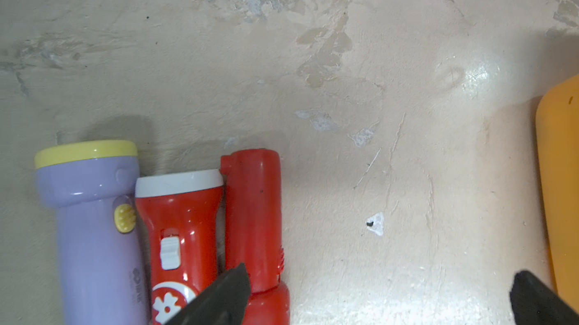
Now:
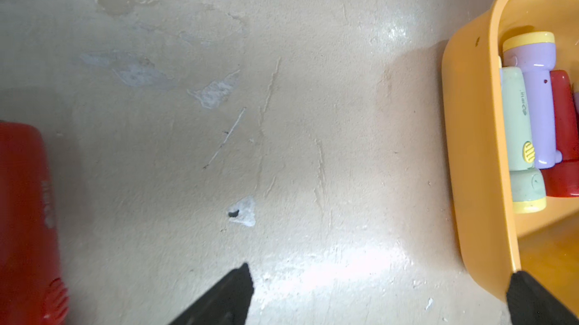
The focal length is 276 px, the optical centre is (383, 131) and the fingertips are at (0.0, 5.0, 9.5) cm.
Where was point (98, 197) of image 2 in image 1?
[297, 199]
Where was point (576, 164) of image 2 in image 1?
out of view
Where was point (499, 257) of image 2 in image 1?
out of view
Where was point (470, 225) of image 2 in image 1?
[567, 270]
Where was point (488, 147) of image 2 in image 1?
out of view
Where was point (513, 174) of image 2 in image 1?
out of view
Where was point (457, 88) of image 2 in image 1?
[551, 139]
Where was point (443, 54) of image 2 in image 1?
[537, 109]
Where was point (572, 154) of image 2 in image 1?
out of view
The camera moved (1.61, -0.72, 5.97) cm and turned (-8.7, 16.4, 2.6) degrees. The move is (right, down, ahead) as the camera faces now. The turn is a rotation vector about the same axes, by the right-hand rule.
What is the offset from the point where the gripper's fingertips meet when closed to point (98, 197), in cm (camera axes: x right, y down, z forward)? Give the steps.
Match in image 1: (297, 199)
Lens distortion: small
With the camera's turn undone = (297, 199) rotated by (8.7, -16.4, -2.6) degrees = (206, 168)
Disparity in x = 206 - 98 = 108 px
Pixels from centre = 206 - 383 = -177 px
Depth = (focal length * move right - pixels from centre * move ahead) / disparity = (276 * 1.61 - (-177) * 5.97) / 108 = (444.36 - (-1056.69)) / 108 = 1501.05 / 108 = 13.9 cm
Right of the camera = (x - centre x) * depth / focal length = (98 - 383) * 13.9 / 276 = -14.4 cm
Down from the camera = (y - centre y) * depth / focal length = (197 - 131) * 13.9 / 276 = 3.3 cm
From the fingertips = (right, down, depth) - fingertips = (-14.4, 3.3, 13.9) - (0.0, 5.0, 9.5) = (-14.4, -1.7, 4.4) cm
If I closed now, would that point be between the fingertips? no
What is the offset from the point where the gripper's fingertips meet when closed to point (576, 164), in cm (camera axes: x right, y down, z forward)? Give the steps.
Match in image 1: out of view, so can't triangulate
Estimated depth ~ 27.1 cm
Right of the camera = (x - centre x) * depth / focal length = (576 - 383) * 27.1 / 276 = 19.0 cm
Down from the camera = (y - centre y) * depth / focal length = (164 - 131) * 27.1 / 276 = 3.2 cm
From the fingertips = (right, down, depth) - fingertips = (19.0, 3.2, 27.1) - (0.0, 5.0, 9.5) = (19.0, -1.8, 17.6) cm
If I closed now, would that point be between the fingertips? no
